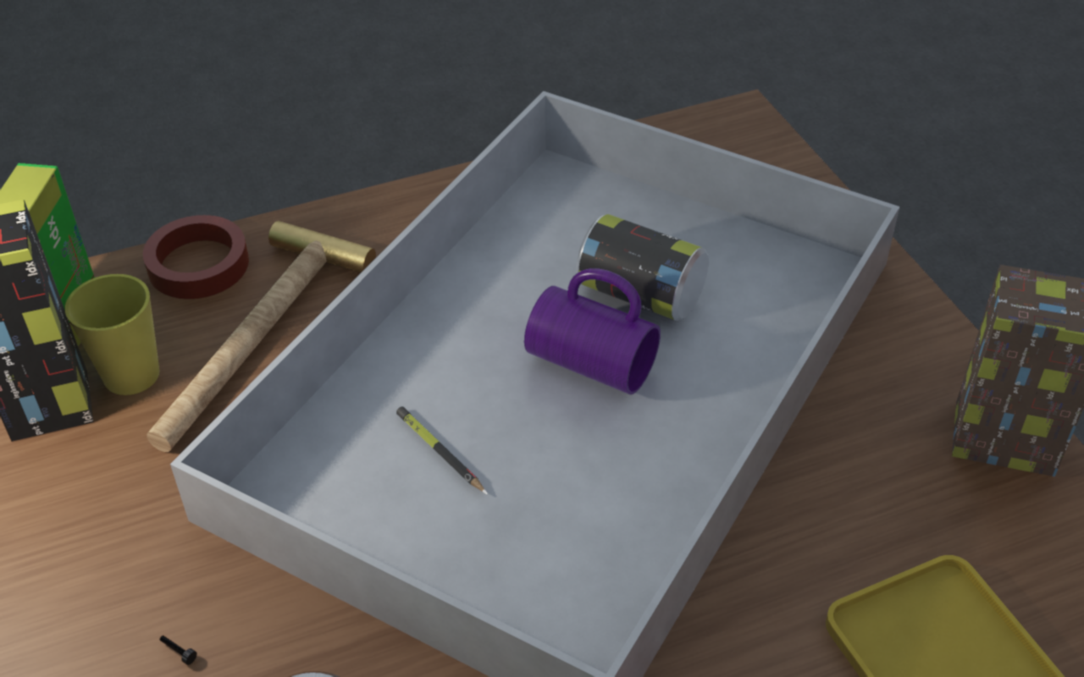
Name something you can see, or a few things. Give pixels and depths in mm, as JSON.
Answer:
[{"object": "mug", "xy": [594, 333], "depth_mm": 1179}]

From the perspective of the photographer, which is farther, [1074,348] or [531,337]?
[531,337]

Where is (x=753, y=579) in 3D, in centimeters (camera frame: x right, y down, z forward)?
(17.1, 19.5, 107.1)

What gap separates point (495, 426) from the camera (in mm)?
1185

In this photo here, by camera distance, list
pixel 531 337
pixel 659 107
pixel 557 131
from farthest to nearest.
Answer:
pixel 659 107 > pixel 557 131 > pixel 531 337

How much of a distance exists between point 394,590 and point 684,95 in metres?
1.84

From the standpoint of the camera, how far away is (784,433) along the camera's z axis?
3.849ft

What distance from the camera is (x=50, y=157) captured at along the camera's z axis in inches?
99.77

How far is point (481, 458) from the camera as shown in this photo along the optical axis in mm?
1159

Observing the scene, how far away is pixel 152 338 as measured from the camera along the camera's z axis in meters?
1.20

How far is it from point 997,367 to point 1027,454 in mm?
106

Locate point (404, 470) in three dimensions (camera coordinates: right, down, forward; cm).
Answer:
(-12.0, 11.5, 115.0)

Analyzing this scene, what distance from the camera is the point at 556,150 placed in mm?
1467

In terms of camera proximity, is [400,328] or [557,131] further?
[557,131]

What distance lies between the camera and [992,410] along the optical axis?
1108 millimetres

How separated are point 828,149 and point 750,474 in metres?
1.55

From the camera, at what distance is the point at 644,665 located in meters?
1.00

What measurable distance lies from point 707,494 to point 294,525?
350mm
